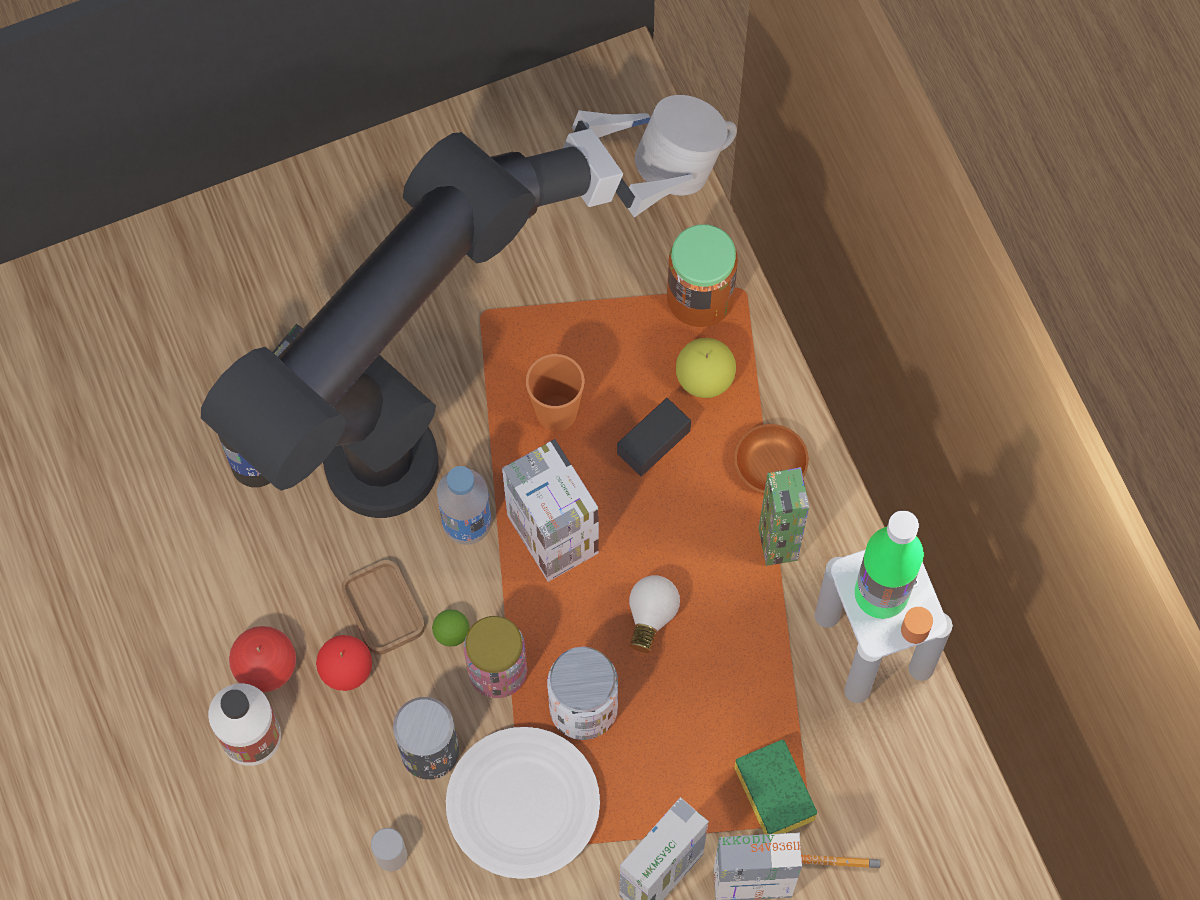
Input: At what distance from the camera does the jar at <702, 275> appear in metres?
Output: 3.13 meters
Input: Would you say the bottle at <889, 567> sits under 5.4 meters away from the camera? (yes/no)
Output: yes
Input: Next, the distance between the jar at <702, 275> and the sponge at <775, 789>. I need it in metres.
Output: 0.59 meters
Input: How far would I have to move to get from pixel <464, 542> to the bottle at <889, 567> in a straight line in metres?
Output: 0.58 meters
